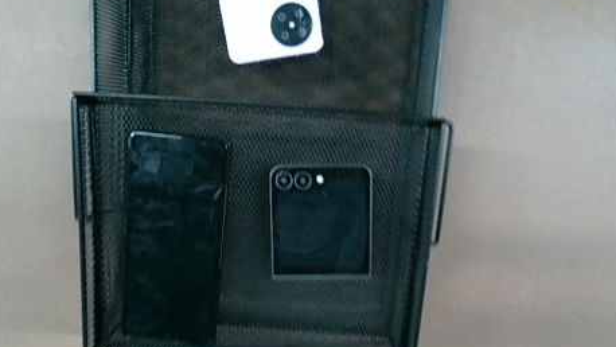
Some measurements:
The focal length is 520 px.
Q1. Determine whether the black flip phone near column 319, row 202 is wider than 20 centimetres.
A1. no

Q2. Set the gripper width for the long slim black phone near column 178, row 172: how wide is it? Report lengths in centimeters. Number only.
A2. 6.9

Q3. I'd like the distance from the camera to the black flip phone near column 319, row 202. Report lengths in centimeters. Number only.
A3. 36.7

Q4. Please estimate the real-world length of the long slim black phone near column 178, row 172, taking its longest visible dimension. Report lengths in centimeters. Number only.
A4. 15.3

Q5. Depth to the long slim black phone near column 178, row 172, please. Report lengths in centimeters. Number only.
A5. 36.6

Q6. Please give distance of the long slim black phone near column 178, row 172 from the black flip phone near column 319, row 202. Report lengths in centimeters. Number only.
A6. 10.1

